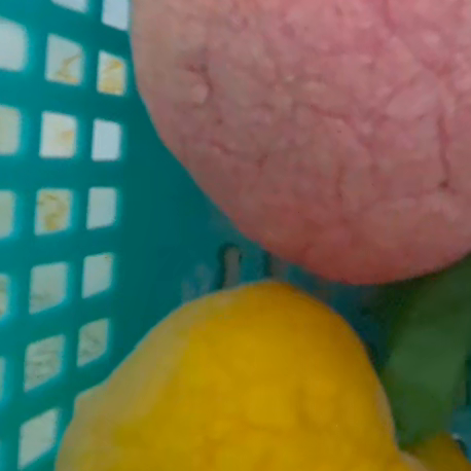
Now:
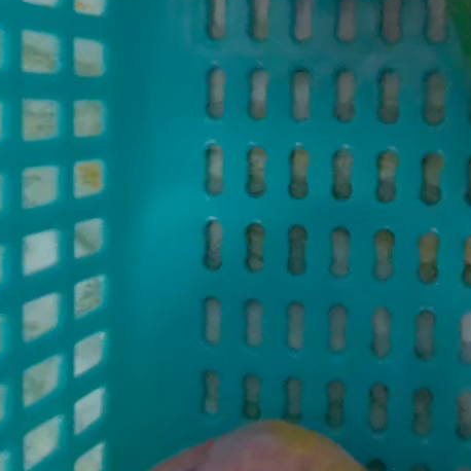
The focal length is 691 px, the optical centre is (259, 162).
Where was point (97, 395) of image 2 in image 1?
out of view
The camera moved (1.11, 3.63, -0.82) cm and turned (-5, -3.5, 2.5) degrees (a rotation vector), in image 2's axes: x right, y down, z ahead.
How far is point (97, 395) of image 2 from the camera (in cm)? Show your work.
Match in image 1: out of view, so can't triangulate
Depth ≈ 13.9 cm
